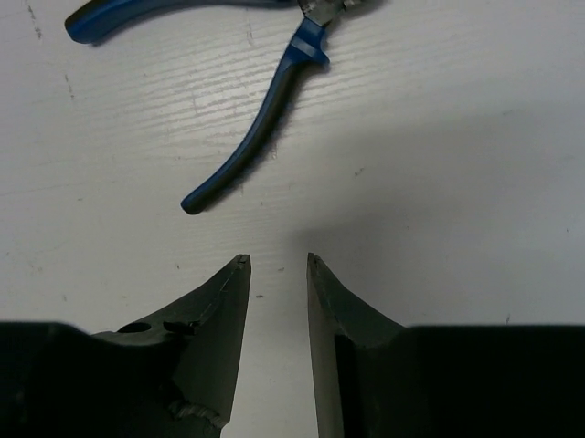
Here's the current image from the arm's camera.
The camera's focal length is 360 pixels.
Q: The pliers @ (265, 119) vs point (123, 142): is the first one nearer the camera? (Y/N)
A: Y
